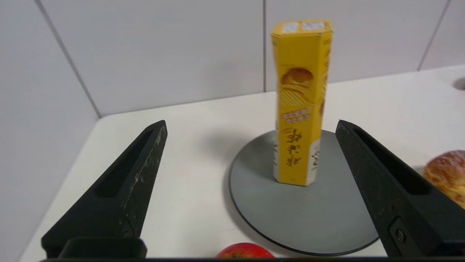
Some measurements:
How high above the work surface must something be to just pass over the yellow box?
0.224 m

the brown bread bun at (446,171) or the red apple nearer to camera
the red apple

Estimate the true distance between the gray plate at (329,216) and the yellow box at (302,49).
0.214 m

